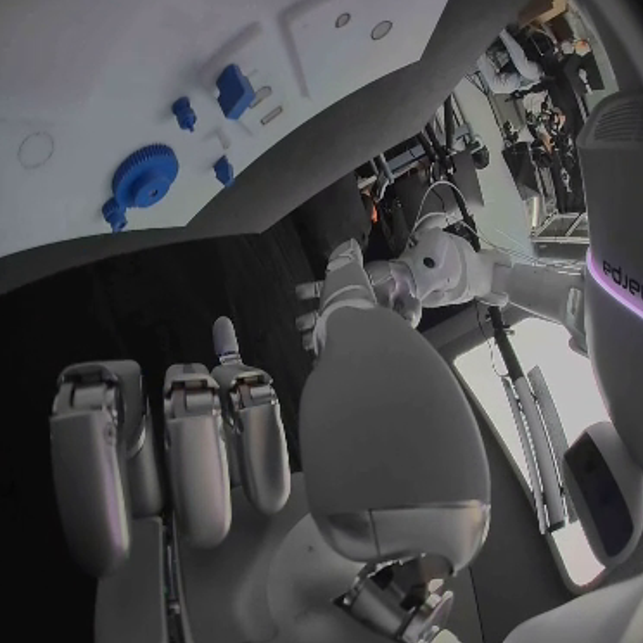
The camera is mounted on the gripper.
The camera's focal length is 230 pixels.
Operator: The spot at pixel (x=491, y=412) — depth in metres? Leave out the unit.
Robot: 1.520
Operator: How far does the spot at pixel (x=401, y=232) lie from the point of view of this shot in metres? Leave out the unit.
Robot: 2.277
Operator: From the spot at pixel (x=92, y=229), how far is the spot at pixel (x=279, y=289) in metres? Leave out the unit.
Robot: 1.535
Operator: As seen in the photo, which lies farther from the camera: the spot at pixel (x=279, y=289) or the spot at pixel (x=92, y=229)?
Robot: spot at pixel (x=279, y=289)
